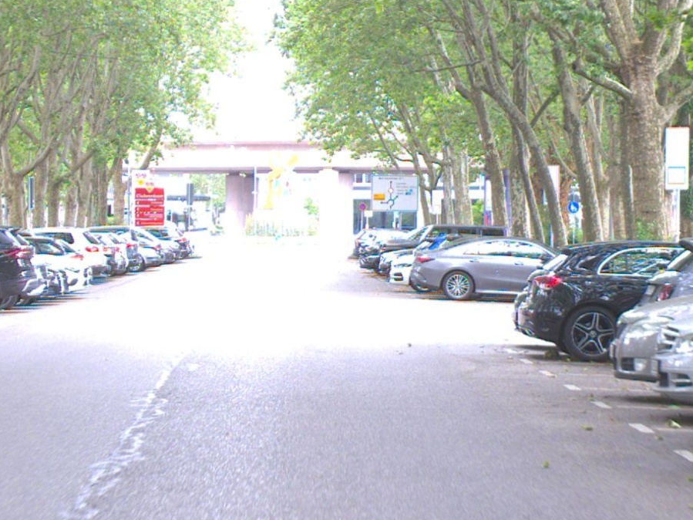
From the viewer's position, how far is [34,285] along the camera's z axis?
4747 centimetres

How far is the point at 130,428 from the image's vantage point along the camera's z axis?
19.9m

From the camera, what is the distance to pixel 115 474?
1596 cm

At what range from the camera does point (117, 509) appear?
550 inches

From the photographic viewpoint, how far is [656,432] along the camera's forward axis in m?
20.0

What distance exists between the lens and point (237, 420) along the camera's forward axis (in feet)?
68.3
